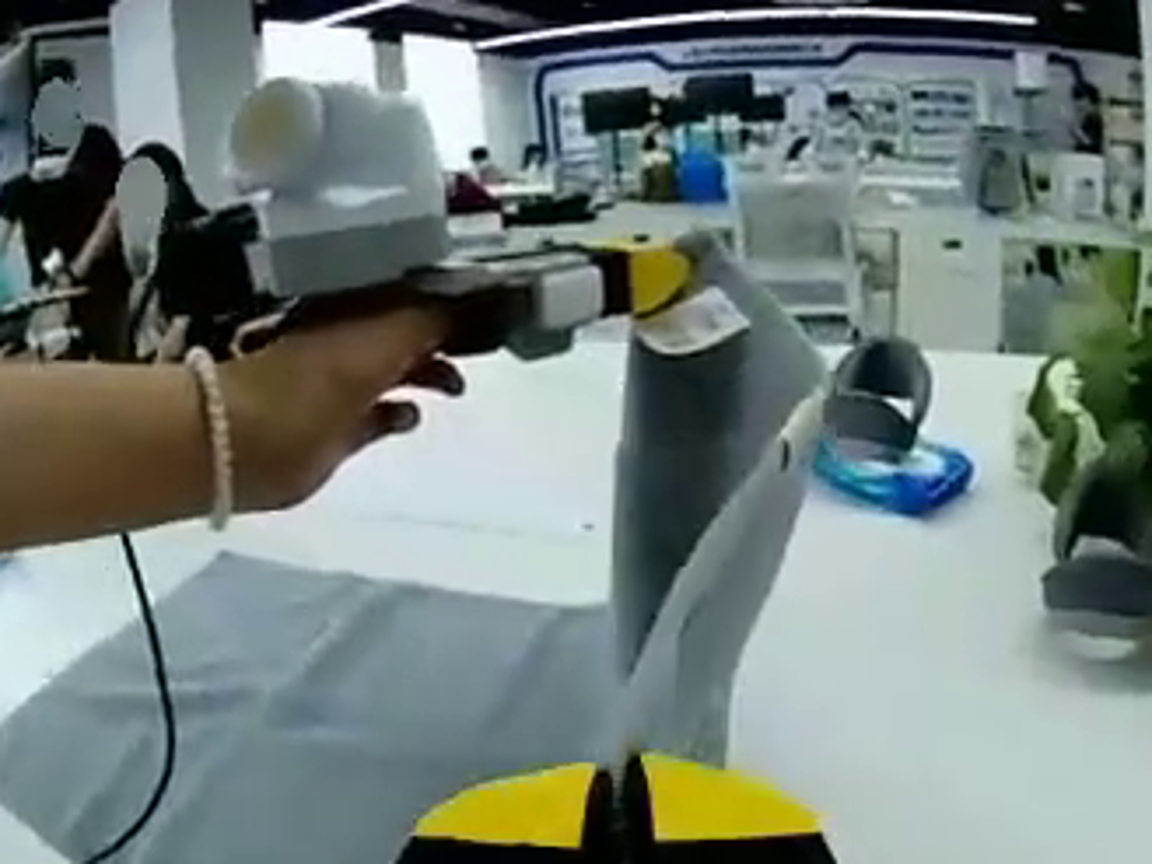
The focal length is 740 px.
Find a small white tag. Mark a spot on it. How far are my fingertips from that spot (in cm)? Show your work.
Where the fingertips would meet: at (655, 733), depth: about 12.8 cm
Small white tag: at (702, 323), depth: about 30.8 cm
Forward = object depth - fingertip depth = 30.8 - 12.8 = 18.0 cm
Right of the fingertips: about 3.5 cm
Down from the fingertips: about -10.1 cm
Distance = sqrt(forward^2 + right^2 + down^2) = sqrt(18.0^2 + 3.5^2 + (-10.1)^2) = 20.9 cm
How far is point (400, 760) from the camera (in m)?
0.398
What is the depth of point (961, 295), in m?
2.490
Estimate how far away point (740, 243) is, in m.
2.754
